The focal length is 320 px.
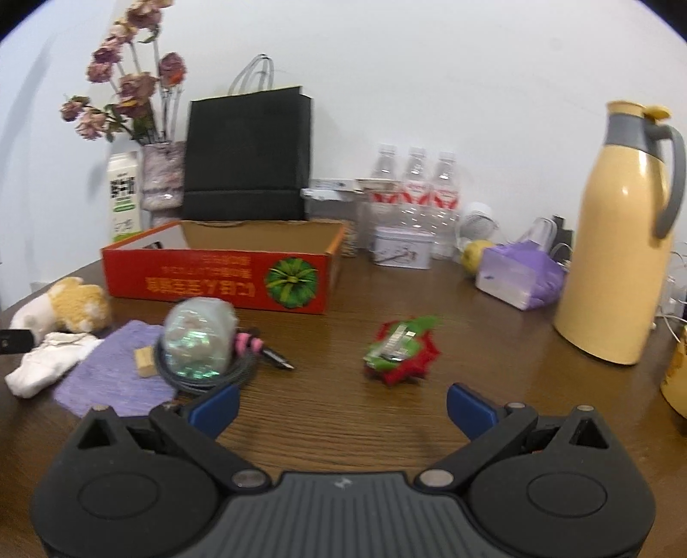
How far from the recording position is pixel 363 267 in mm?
538

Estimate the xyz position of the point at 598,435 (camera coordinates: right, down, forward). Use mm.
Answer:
(70, 35, 62)

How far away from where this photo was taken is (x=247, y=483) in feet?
0.177

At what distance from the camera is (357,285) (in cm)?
45.7

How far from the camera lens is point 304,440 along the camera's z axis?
18.8cm

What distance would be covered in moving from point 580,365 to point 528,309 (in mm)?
145

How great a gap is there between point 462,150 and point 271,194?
1.329 feet

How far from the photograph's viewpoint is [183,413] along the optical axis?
0.286ft

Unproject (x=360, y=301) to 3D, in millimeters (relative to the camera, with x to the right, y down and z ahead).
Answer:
(19, -9, 402)

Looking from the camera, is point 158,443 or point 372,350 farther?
point 372,350

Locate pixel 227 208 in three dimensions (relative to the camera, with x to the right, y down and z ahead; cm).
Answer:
(-22.8, -19.5, 56.9)

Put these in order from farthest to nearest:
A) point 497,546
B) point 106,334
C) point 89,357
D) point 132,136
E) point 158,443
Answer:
point 132,136, point 106,334, point 89,357, point 158,443, point 497,546

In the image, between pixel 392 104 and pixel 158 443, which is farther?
pixel 392 104

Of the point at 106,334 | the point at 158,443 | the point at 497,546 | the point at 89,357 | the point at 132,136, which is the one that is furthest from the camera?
the point at 132,136

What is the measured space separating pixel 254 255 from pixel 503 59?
687 millimetres

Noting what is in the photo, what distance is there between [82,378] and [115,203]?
52.6 centimetres

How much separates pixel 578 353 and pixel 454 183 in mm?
421

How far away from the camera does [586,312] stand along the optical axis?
0.947 feet

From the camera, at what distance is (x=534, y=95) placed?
1.642 ft

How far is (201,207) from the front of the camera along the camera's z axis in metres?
0.571

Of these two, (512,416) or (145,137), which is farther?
(145,137)

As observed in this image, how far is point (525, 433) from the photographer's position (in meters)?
0.073

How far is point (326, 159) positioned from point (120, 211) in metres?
0.463
